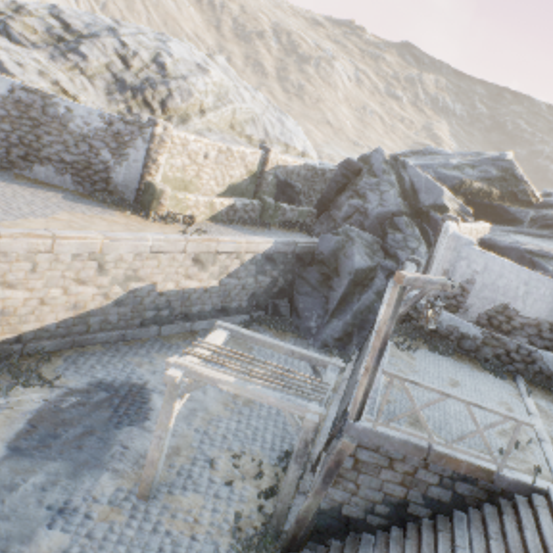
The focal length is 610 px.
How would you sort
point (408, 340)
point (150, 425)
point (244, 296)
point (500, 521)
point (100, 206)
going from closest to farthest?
point (500, 521)
point (150, 425)
point (408, 340)
point (100, 206)
point (244, 296)

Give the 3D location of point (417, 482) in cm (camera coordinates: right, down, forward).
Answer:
(274, 398, 1145)

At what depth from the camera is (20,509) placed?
485 inches

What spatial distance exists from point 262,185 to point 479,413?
16710mm

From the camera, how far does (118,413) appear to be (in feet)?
53.4

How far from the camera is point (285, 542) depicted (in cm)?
1232

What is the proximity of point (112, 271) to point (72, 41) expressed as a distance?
1618 centimetres

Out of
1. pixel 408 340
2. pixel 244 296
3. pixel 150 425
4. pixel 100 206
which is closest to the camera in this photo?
pixel 150 425

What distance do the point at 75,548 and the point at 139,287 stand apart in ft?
31.8

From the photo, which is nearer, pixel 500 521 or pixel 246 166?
pixel 500 521

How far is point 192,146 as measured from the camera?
24222 mm

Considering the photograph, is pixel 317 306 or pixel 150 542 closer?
pixel 150 542

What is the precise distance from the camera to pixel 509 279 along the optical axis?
1706 centimetres

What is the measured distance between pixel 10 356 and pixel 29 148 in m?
8.62

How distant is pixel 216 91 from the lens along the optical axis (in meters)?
34.1

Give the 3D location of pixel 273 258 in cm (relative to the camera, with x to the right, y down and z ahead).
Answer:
(6, -70, 2492)

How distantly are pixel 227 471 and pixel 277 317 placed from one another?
38.2 ft

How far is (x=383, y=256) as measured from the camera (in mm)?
25354

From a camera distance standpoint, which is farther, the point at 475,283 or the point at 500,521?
the point at 475,283

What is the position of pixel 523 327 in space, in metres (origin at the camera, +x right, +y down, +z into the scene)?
(7.28, 1.51, 17.06)

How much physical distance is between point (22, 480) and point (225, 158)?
51.3 ft

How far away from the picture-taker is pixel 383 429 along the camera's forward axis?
11451 millimetres

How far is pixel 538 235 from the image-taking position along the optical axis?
28784mm
